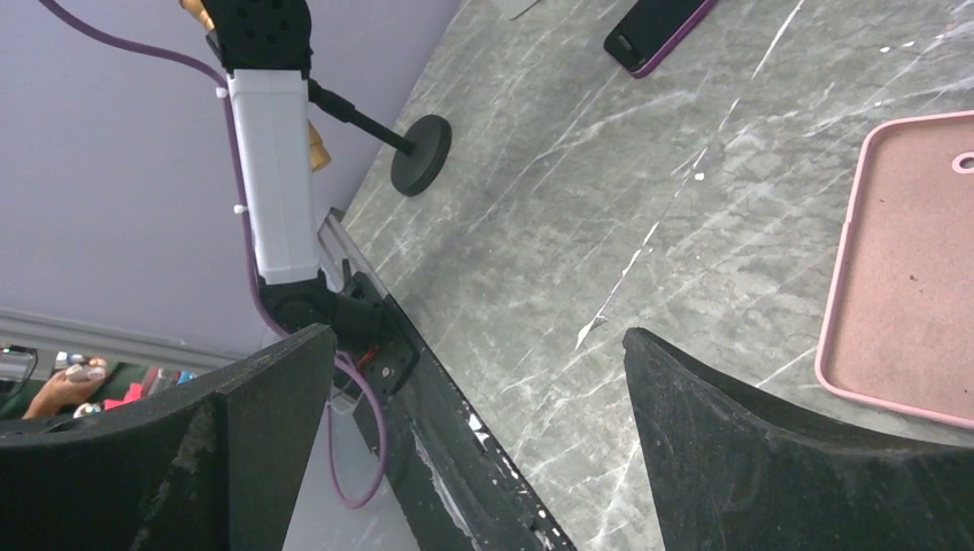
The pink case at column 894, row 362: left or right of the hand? right
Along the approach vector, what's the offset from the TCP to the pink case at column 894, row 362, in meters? about 0.040 m
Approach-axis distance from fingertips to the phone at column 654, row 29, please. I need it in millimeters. about 342 mm
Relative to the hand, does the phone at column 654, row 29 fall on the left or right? right
